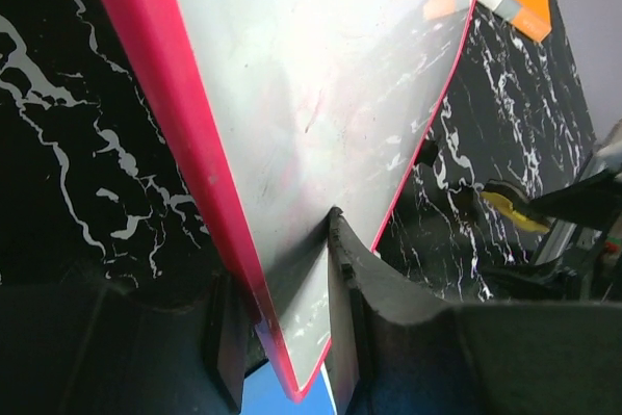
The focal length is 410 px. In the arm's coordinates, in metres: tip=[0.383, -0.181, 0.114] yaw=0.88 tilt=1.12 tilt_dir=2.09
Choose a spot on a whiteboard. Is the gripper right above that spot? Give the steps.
Whiteboard: pixel (315, 72)
Going straight down, the gripper lands at: (183, 222)
Error right in the image ~ -0.023 m (as if seen from straight overhead; perspective puts the point's pixel right of the landing spot)
Error up in the image ~ 0.039 m
Image right, in the arm's axes = (cos(yaw), sin(yaw)) = (cos(0.88), sin(0.88)) = (0.637, 0.771)
Image up, in the arm's axes = (-sin(yaw), cos(yaw)) = (-0.771, 0.637)
Move = error right * image right + error up * image up = -0.023 * (0.637, 0.771) + 0.039 * (-0.771, 0.637) = (-0.045, 0.007) m
Target = tip + move = (0.383, -0.181) + (-0.045, 0.007) = (0.338, -0.174) m
Length of the move = sqrt((-0.045)**2 + 0.007**2) = 0.046 m
Lined up (within 0.02 m)? 0.046 >= 0.02, so no
